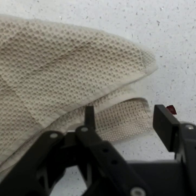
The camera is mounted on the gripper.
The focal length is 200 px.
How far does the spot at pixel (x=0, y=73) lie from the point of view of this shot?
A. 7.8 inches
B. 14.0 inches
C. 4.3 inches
A
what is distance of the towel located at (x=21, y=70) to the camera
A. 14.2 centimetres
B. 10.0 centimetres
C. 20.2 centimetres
C
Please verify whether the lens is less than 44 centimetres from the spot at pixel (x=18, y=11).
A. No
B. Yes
B
